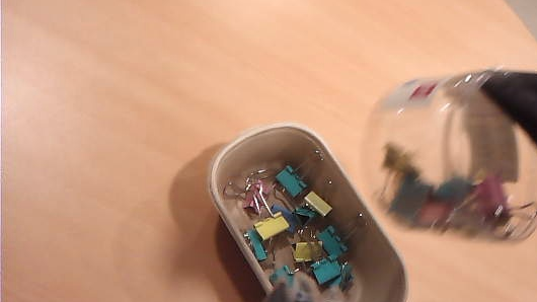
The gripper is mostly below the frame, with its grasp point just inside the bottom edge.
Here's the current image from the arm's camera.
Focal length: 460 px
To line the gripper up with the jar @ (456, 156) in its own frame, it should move 8.1 centimeters to the right and 7.7 centimeters down.
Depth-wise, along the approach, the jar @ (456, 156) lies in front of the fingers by 16.4 centimeters.
